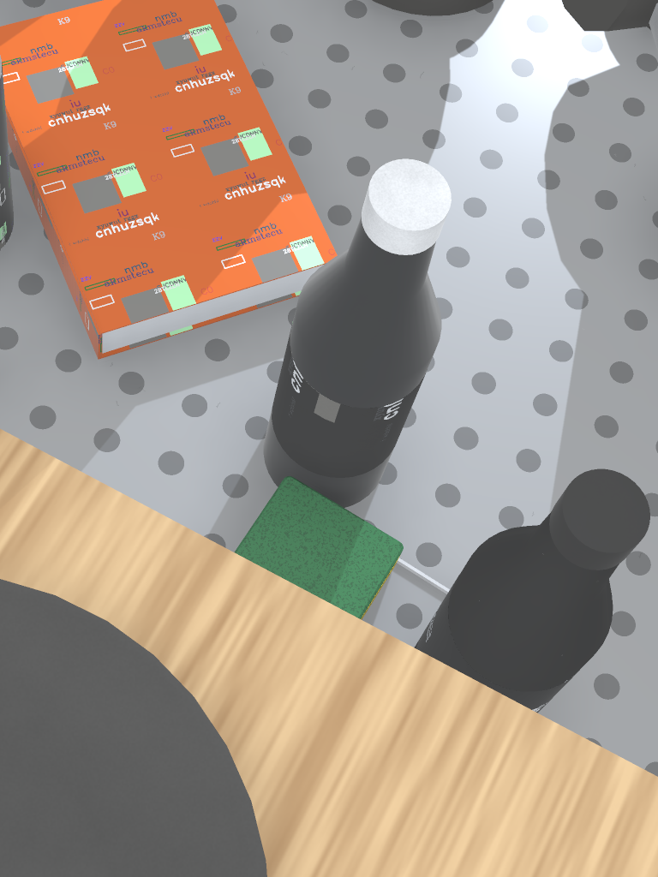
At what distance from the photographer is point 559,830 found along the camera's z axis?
42.8 cm

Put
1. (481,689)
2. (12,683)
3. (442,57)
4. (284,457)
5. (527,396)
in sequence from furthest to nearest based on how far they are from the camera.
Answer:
(442,57) → (527,396) → (284,457) → (481,689) → (12,683)

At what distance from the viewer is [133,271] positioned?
31.04 inches

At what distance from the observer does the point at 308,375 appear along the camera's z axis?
2.209ft

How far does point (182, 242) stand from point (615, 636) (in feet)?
0.923

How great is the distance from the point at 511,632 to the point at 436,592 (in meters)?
0.169

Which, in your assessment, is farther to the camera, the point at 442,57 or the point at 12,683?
the point at 442,57

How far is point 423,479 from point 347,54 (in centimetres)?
25.1

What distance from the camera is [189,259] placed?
0.795 metres

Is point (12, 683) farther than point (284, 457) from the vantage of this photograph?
No

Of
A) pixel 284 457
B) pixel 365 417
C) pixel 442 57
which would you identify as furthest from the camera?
pixel 442 57

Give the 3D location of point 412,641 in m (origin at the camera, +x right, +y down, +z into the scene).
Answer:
(0.039, 0.094, 0.759)

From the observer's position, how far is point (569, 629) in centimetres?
59.6

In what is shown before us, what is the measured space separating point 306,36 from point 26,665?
0.555 m

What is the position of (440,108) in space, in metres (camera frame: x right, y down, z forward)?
(0.060, -0.178, 0.885)

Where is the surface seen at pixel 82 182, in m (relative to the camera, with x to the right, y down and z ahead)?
(-0.121, -0.126, 0.805)

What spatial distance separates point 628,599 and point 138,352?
0.870 ft

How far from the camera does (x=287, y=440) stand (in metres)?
0.735

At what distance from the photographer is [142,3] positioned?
0.853 m

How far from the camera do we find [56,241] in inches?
31.49

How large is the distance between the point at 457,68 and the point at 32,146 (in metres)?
0.241

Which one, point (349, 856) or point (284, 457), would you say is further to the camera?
point (284, 457)

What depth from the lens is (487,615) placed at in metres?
0.608
